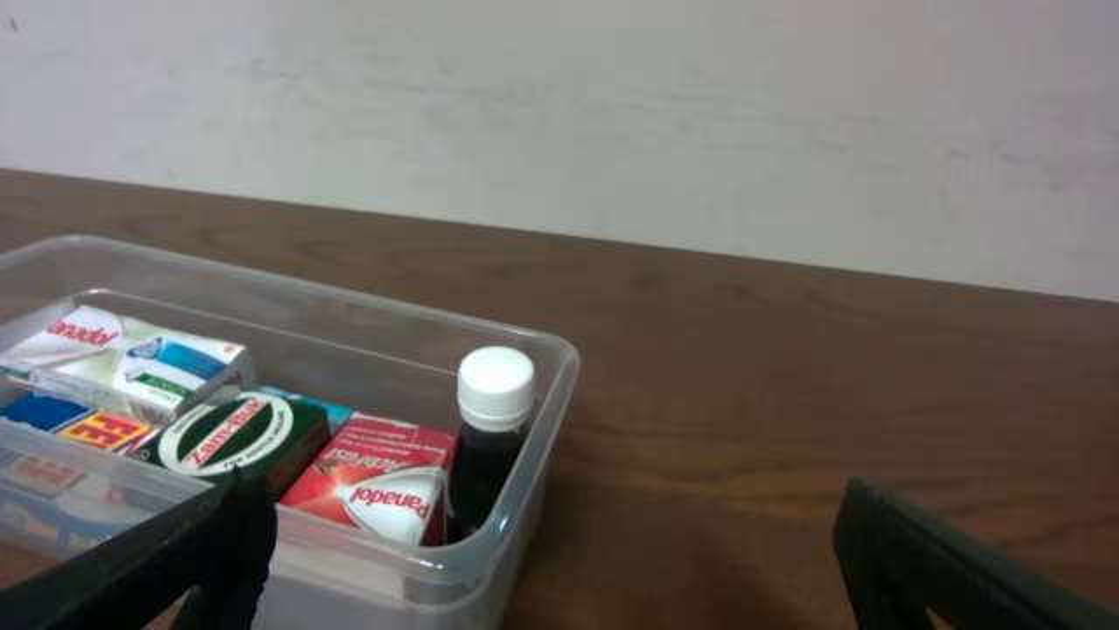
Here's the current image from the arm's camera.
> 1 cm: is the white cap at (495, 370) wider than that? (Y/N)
Y
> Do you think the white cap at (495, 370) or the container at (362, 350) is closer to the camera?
the white cap
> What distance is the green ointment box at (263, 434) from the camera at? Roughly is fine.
about 26 cm
